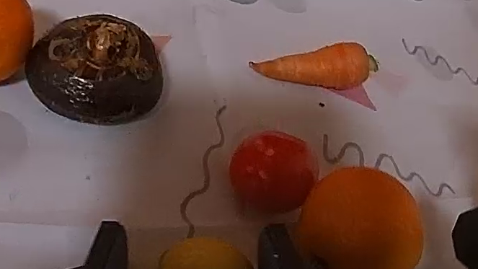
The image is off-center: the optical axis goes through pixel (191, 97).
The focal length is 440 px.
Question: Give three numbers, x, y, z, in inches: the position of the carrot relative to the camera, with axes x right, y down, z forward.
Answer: (2.2, -0.9, 7.5)

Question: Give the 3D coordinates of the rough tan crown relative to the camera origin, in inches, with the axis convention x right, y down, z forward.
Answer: (-1.1, -0.9, 5.7)

